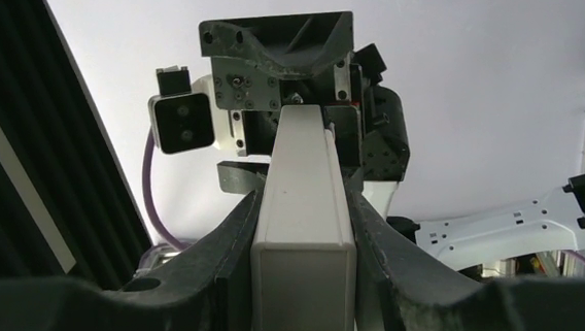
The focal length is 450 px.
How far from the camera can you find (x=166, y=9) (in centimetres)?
75.9

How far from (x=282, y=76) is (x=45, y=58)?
2374mm

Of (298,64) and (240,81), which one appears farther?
(240,81)

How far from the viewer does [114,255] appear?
8.930 ft

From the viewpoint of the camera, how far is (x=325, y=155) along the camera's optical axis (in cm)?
17.0

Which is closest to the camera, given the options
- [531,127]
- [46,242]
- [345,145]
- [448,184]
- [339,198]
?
[339,198]

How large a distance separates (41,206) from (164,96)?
2.19 meters

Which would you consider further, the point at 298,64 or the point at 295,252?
the point at 298,64

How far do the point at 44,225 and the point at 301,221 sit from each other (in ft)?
8.06

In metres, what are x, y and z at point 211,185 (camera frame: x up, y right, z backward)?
(-0.040, -0.171, -0.960)

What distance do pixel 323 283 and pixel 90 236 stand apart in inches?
103.61

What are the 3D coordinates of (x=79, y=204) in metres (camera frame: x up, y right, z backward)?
(-0.205, -1.130, -2.416)

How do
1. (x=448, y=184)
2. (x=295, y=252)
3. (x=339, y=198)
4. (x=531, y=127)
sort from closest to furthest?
1. (x=295, y=252)
2. (x=339, y=198)
3. (x=531, y=127)
4. (x=448, y=184)

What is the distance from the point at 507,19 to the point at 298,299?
0.73 meters

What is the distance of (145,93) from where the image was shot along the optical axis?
85.2cm

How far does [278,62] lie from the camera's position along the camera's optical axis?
0.704ft

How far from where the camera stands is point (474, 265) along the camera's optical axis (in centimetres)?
53.9

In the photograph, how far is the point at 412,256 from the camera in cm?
8.7

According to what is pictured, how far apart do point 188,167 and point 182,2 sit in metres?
0.34

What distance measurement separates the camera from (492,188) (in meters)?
0.88

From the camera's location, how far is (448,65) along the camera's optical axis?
2.470 feet

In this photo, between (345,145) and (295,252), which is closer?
(295,252)

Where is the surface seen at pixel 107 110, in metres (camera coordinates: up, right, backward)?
(0.109, -0.364, -0.884)
